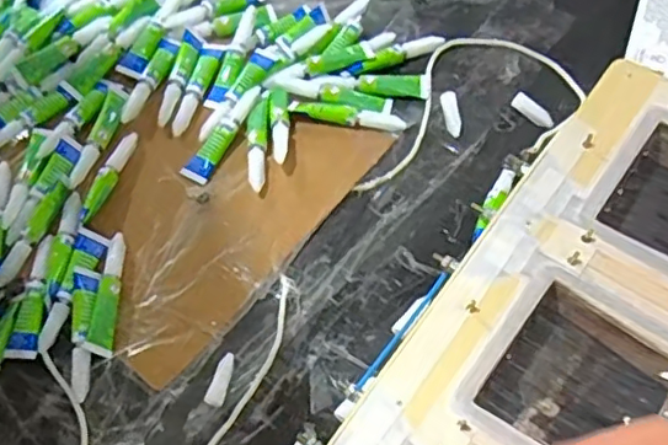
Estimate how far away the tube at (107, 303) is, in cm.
44.0
